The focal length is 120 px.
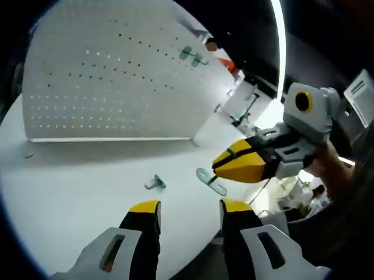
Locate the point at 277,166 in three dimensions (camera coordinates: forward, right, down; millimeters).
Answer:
(100, 90, 24)

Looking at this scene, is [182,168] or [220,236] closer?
[220,236]

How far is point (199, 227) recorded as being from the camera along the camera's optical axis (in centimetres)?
26.2

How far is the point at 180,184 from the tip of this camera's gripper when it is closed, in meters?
0.24

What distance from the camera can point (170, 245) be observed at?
0.625 ft

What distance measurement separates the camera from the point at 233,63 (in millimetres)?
3800

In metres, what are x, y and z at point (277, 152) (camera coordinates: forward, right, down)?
(0.105, 0.092, 0.010)

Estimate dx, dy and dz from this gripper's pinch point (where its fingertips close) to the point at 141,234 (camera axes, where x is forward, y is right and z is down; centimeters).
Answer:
(-7.5, -2.3, -0.1)

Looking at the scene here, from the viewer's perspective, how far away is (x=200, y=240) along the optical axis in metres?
0.23

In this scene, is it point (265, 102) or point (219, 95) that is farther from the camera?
point (265, 102)

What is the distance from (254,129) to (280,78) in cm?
183.0

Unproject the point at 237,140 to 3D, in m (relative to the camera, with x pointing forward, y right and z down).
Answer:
(1.294, 0.537, -0.033)

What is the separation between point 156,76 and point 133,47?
0.11 m

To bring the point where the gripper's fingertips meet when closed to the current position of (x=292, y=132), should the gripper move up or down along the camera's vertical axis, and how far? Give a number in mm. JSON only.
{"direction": "up", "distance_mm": 65}

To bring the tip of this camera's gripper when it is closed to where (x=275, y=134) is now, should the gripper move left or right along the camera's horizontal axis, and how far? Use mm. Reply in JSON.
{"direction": "right", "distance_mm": 114}

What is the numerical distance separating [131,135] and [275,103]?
580.1 centimetres

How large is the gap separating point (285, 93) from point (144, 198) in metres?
5.19

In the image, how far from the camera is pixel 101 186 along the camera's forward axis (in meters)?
0.21

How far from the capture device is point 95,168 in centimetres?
22.9

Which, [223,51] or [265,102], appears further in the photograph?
[265,102]

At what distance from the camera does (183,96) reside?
398 millimetres

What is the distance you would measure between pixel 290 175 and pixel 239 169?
0.199 feet

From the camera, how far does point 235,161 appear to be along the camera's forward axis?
0.366 ft

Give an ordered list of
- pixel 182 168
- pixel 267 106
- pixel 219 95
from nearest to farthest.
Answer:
pixel 182 168, pixel 219 95, pixel 267 106

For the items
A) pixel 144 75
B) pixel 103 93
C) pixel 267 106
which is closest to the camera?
pixel 103 93

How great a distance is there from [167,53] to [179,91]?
136 mm

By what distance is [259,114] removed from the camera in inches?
183.38
